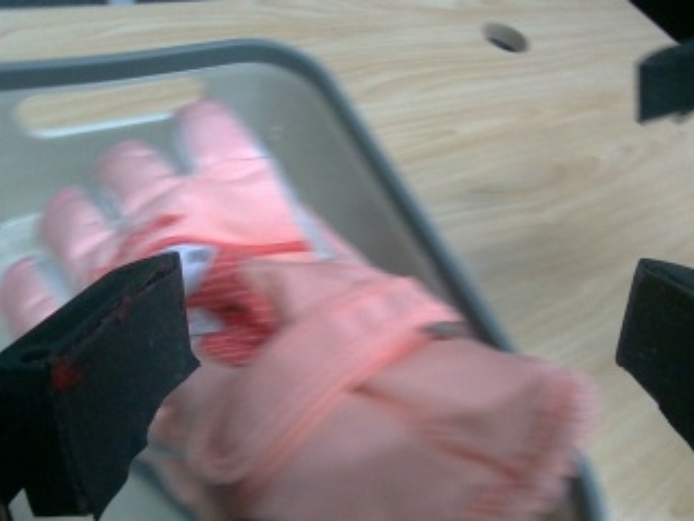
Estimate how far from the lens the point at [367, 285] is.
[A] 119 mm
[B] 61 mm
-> A
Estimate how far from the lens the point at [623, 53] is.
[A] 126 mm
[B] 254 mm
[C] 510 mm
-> C
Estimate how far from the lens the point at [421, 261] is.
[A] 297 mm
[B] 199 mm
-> B
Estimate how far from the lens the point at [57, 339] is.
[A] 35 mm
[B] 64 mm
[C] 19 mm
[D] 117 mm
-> B
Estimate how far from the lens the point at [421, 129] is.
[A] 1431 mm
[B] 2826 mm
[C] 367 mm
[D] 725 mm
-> C
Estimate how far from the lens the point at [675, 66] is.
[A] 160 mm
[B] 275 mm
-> A
